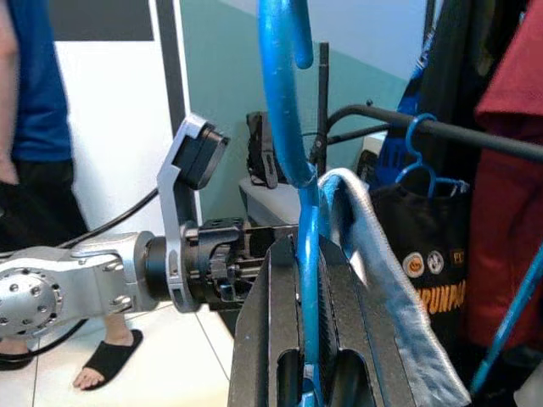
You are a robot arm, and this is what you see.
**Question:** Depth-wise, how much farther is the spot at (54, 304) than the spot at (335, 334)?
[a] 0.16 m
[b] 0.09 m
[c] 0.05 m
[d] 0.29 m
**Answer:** a

